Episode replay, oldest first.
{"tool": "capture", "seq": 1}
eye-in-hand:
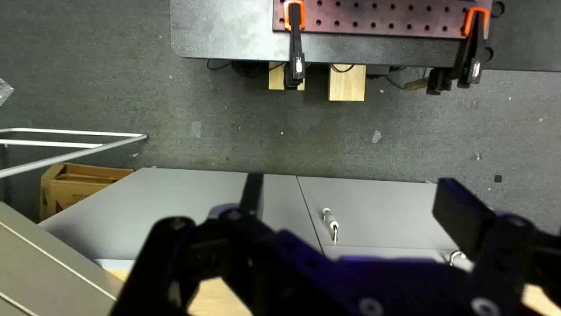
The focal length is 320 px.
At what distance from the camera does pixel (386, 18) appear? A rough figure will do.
17in
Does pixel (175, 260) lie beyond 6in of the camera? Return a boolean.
False
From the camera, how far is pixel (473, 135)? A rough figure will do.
50in
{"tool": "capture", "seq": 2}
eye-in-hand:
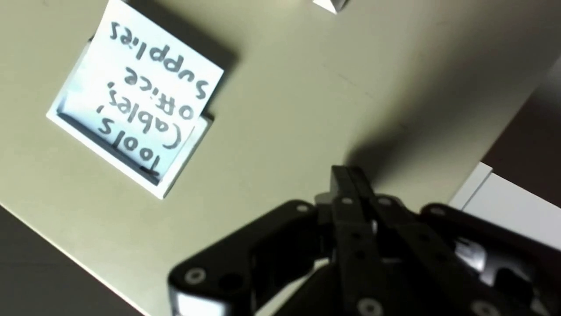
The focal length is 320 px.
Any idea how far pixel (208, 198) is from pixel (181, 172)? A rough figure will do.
1in
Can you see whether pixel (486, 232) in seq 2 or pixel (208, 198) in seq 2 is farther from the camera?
Pixel (208, 198) in seq 2
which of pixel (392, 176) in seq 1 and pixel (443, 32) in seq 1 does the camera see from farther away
Pixel (392, 176) in seq 1
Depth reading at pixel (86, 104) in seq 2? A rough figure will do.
8in
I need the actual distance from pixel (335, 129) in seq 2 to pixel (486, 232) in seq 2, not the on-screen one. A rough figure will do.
4in
